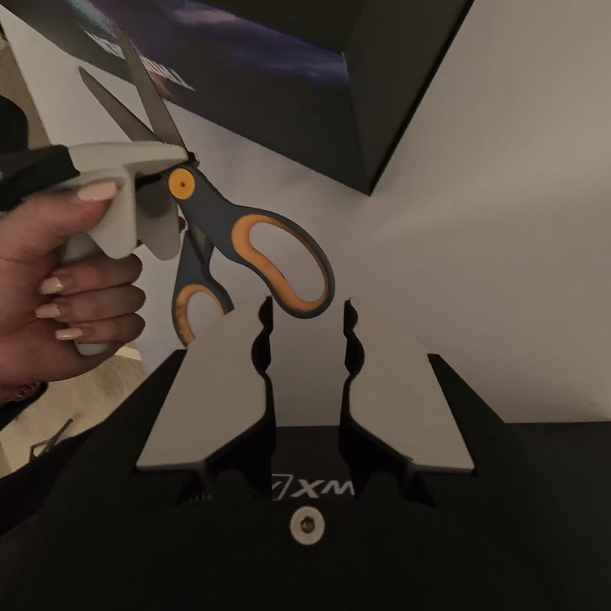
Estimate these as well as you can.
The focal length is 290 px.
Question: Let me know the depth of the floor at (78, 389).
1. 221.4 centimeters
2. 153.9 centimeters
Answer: 2.

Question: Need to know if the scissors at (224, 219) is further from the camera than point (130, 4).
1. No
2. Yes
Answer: 1.

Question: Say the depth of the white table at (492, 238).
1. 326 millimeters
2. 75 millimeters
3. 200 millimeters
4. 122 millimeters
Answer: 1.

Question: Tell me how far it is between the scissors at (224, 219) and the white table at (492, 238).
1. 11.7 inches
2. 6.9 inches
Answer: 1.

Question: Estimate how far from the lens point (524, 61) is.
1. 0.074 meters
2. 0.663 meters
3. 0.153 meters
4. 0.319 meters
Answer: 4.

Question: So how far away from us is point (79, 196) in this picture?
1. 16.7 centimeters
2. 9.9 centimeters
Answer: 1.

